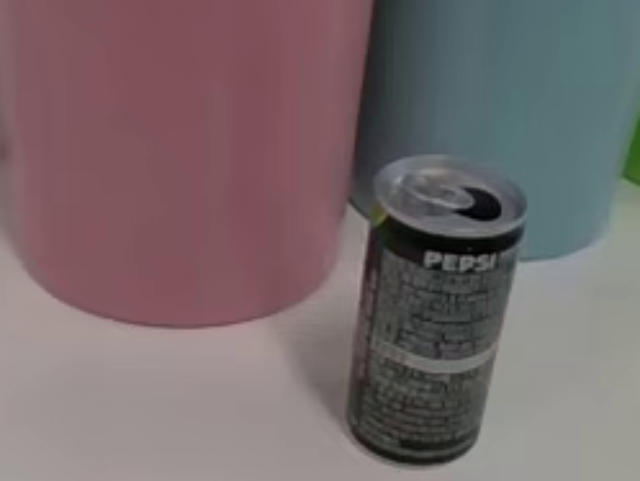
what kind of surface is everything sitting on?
Everything is on a plain, smooth, pale surface.

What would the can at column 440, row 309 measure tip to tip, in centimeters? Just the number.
11.0

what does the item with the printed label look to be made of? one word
Metal

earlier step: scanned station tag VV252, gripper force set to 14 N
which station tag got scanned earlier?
The station tag scanned earlier was VV252.

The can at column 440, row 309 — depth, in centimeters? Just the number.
33.5

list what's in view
A dark Pepsi can, a large pink rounded container, a large light blue one behind it, and a bit of something green at the right edge.

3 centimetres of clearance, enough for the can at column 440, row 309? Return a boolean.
false

